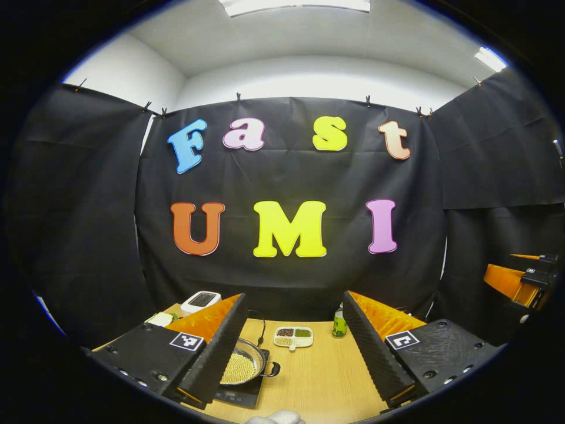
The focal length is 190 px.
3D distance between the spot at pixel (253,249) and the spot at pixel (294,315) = 0.45 m
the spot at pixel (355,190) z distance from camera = 0.88 m
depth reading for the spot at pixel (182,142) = 0.92 m
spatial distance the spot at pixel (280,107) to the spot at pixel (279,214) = 0.69 m
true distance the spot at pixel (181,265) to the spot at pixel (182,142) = 0.78 m
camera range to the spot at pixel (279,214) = 0.89 m
